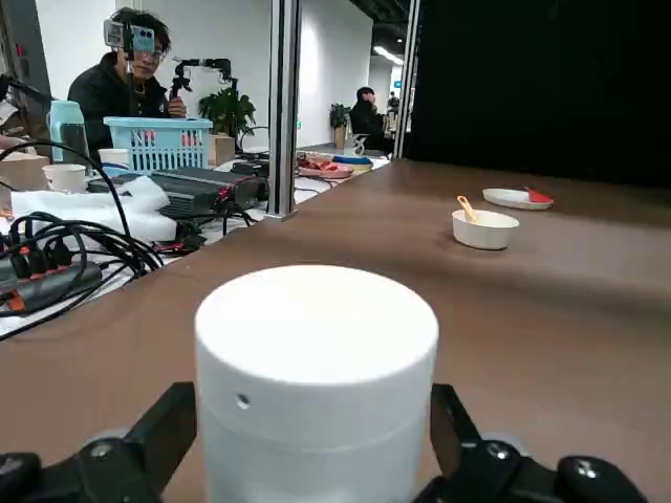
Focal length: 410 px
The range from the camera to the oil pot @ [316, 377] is 79 mm.
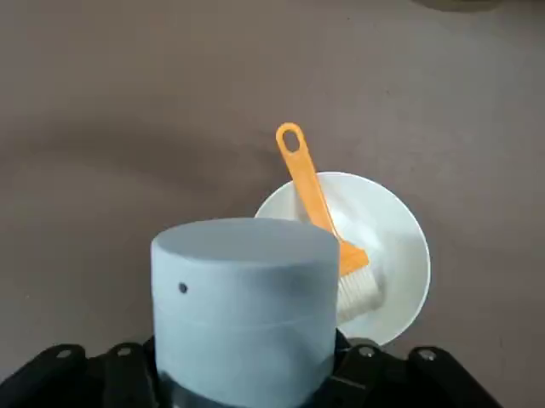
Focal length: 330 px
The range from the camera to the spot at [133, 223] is 265 mm.
